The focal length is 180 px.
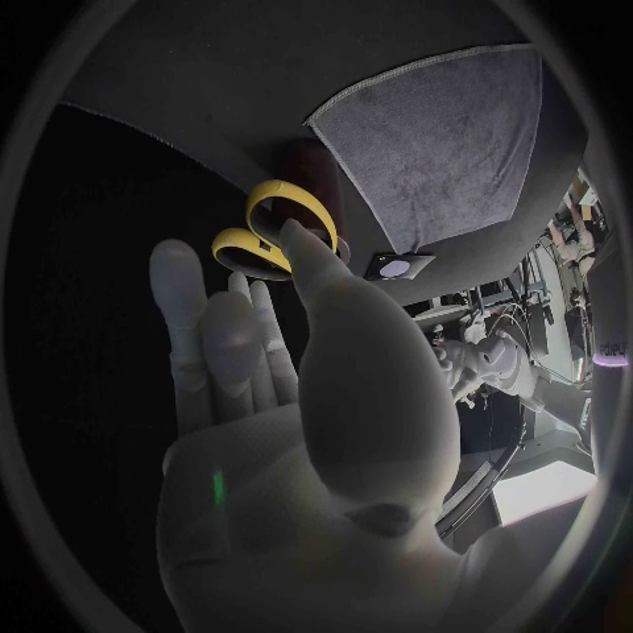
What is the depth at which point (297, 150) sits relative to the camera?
0.149m

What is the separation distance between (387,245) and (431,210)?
0.385 ft

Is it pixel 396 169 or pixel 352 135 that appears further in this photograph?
pixel 396 169

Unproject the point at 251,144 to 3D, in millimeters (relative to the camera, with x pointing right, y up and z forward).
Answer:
(-64, 145, 149)

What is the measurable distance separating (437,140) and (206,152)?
0.855 feet

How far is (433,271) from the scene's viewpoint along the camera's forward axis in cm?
44.3

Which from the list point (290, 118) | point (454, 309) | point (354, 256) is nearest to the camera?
point (290, 118)

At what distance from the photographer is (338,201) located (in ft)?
0.492

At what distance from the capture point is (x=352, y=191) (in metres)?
0.223

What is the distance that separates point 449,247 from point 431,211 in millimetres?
153

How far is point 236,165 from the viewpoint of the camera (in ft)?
0.547

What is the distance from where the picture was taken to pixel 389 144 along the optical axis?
0.503ft

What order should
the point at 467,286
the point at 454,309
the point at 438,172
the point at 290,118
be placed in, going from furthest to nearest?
1. the point at 454,309
2. the point at 467,286
3. the point at 438,172
4. the point at 290,118

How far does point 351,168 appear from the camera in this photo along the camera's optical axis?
18.6cm

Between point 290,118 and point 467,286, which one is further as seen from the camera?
point 467,286

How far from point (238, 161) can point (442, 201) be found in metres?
0.299

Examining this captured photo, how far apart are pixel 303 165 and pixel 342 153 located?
0.194ft

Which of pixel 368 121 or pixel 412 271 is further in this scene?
pixel 412 271

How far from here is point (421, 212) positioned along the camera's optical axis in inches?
9.83

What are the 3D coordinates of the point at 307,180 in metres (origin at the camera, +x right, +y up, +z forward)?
(-0.003, 0.096, 0.140)

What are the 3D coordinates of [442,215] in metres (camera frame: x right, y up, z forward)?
(0.233, 0.142, 0.248)

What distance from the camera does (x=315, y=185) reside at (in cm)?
14.0

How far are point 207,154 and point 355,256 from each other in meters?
0.319
